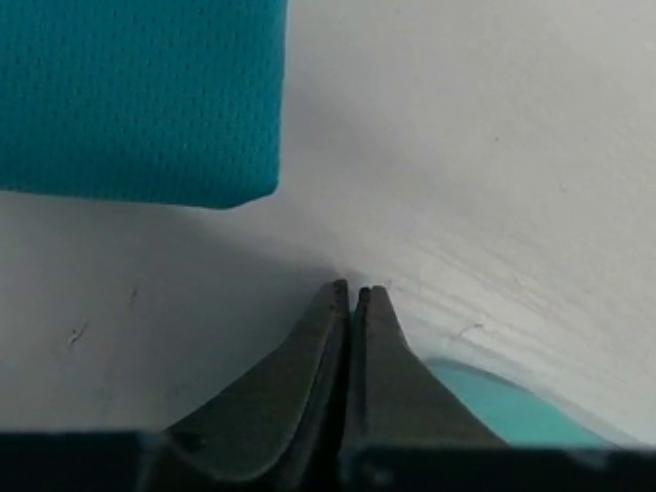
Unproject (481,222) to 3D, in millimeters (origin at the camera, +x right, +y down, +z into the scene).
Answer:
(34, -5, 165)

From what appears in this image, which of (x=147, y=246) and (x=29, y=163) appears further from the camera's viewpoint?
(x=147, y=246)

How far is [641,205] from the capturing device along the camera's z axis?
18.3 cm

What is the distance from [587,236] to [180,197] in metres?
0.111

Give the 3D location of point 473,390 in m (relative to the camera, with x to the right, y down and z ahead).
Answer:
(0.033, 0.033, 0.173)

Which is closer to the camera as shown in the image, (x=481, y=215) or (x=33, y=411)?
(x=33, y=411)

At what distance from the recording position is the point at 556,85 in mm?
166

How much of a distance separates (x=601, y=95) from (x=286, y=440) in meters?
0.129

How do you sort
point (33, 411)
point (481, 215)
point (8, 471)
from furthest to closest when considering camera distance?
point (481, 215) → point (33, 411) → point (8, 471)

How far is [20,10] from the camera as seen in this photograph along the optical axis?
0.088 metres

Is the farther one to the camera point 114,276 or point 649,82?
point 649,82

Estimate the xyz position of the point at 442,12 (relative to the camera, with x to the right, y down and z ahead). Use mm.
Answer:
(23, -48, 152)

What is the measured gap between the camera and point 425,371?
0.098m

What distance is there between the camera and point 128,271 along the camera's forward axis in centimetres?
13.8

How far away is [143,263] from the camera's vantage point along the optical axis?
13.9 centimetres

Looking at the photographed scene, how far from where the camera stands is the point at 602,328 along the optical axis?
7.30 inches

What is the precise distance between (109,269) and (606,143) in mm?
114

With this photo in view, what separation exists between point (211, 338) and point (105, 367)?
20 mm

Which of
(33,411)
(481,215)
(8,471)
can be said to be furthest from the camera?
(481,215)

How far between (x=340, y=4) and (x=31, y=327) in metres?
0.080

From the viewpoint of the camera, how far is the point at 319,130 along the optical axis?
0.147 meters

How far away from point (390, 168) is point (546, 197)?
0.041 metres

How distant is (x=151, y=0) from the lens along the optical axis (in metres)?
0.093
